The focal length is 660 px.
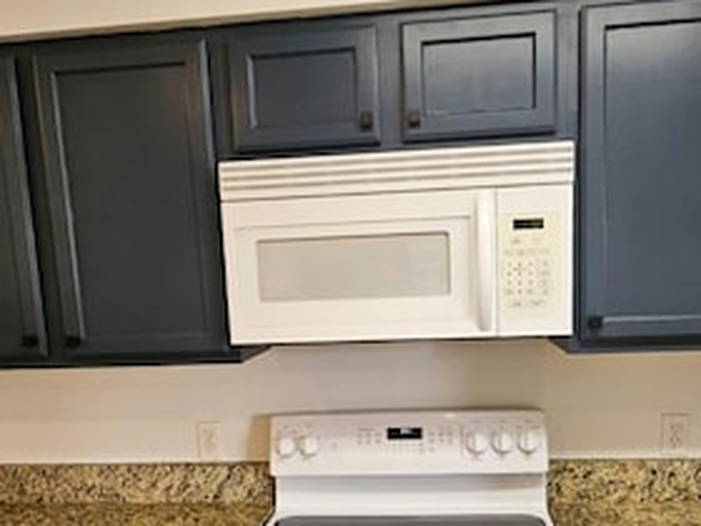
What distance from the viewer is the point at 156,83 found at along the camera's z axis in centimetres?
165

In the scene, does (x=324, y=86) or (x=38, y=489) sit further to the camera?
(x=38, y=489)

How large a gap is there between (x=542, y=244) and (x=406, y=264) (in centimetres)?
30

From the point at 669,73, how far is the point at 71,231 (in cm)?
143

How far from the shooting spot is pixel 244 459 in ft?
6.41

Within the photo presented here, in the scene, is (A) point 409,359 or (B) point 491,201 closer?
(B) point 491,201

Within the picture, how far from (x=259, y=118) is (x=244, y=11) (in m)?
0.23

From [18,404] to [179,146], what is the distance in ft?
3.44

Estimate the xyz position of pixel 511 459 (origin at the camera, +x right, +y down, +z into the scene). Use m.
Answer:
(0.44, 0.54, 1.70)

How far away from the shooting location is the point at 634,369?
5.87 feet

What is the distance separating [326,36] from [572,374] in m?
1.08

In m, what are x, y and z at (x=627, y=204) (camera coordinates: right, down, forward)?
(0.62, -0.12, 1.49)

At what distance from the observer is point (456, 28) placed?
154 centimetres

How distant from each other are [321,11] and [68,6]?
59cm

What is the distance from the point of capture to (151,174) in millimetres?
1650

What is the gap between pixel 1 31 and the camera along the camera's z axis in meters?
1.68

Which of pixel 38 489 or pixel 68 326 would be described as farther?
pixel 38 489

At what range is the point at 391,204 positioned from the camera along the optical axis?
4.99 ft

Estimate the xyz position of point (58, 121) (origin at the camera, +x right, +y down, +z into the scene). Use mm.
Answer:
(-690, -318, 1686)

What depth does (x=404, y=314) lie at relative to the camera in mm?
1510

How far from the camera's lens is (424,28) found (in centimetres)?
155
